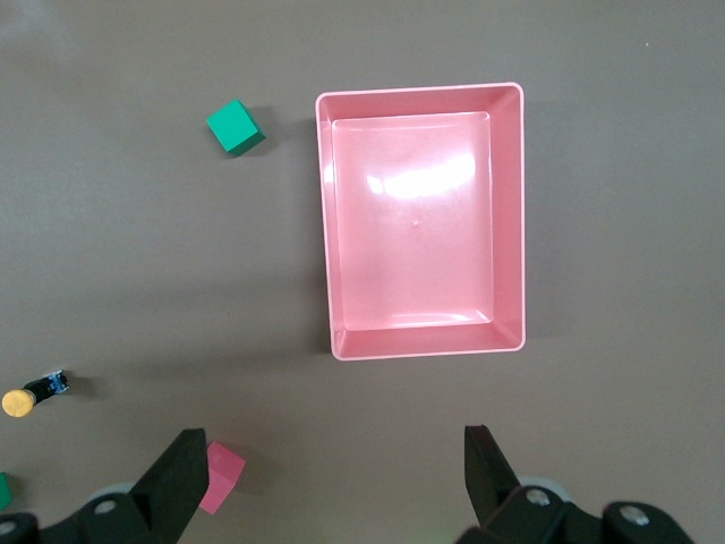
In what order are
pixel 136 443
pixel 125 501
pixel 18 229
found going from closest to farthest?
1. pixel 125 501
2. pixel 18 229
3. pixel 136 443

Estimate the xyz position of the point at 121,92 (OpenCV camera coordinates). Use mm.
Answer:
(-335, -250, 598)

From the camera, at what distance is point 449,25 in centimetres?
58.4

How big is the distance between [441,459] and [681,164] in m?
0.550

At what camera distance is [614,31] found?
583 millimetres

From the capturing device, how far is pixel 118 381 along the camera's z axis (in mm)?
659

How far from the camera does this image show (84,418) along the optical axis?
26.28 inches

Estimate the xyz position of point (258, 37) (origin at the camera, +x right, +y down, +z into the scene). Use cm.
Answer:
(-14.4, -31.8, 58.7)

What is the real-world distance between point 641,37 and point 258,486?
0.850m

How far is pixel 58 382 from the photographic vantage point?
632 mm

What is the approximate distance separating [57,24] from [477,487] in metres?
0.754

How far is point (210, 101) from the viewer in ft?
1.967

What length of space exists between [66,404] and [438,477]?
1.916 ft

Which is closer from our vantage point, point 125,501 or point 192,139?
point 125,501

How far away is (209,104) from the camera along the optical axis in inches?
23.63

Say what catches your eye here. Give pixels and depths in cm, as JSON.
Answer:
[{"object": "pink bin", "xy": [508, 217], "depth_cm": 57.0}, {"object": "pink cube", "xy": [221, 476], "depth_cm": 61.0}]

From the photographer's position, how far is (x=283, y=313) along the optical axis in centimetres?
64.2

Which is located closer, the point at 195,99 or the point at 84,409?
the point at 195,99
